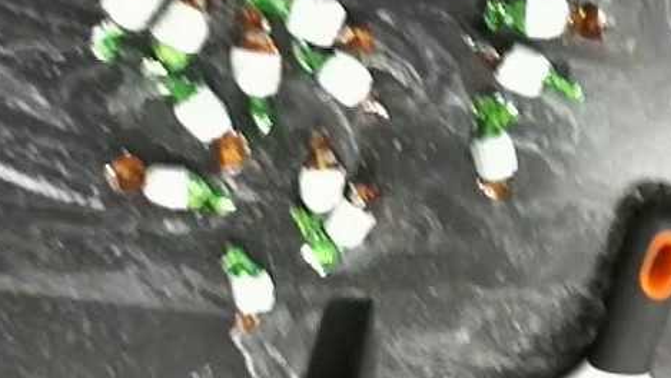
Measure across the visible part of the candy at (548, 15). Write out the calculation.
Actual span: about 5.6 cm
Edge pixels: (484, 15), (603, 15)
Span in the image = 603 - 484 = 119 px
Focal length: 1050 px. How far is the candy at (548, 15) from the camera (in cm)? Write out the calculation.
Distance = focal length * actual span / span in the image = 1050 * 5.6 / 119 = 49.4 cm
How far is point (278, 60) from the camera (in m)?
0.479
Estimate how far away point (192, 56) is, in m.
0.484
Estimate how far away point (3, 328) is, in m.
0.564
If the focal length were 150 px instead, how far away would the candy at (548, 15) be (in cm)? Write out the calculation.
Distance = focal length * actual span / span in the image = 150 * 5.6 / 119 = 7.1 cm
